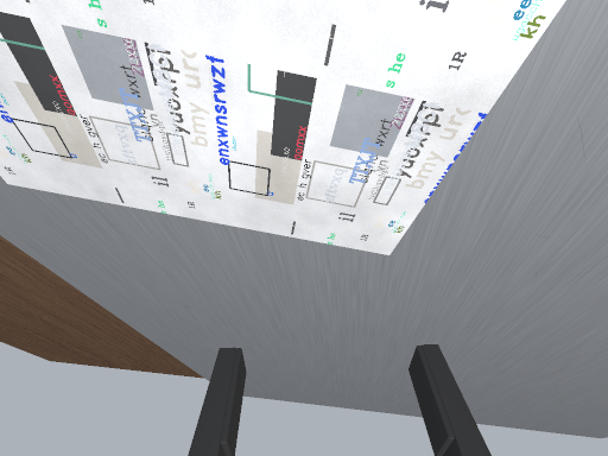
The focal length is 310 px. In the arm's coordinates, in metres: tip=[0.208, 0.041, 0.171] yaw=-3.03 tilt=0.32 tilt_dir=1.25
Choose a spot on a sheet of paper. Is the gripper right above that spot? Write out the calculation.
Sheet of paper: pixel (257, 105)
Going straight down, the gripper lands at: (342, 163)
Offset right in the image ≈ -0.047 m
Offset up in the image ≈ 0.033 m
Image right, in the arm's axes = (cos(yaw), sin(yaw)) = (cos(-3.03), sin(-3.03)) = (-0.994, -0.111)
Image up, in the arm's axes = (-sin(yaw), cos(yaw)) = (0.111, -0.994)
Move = offset right * image right + offset up * image up = -0.047 * (-0.994, -0.111) + 0.033 * (0.111, -0.994) = (0.050, -0.028) m
Target = tip + move = (0.208, 0.041) + (0.050, -0.028) = (0.258, 0.013) m
Length of the move = sqrt(0.050^2 + (-0.028)^2) = 0.057 m
Lined up (within 0.02 m)? 0.057 >= 0.02, so no
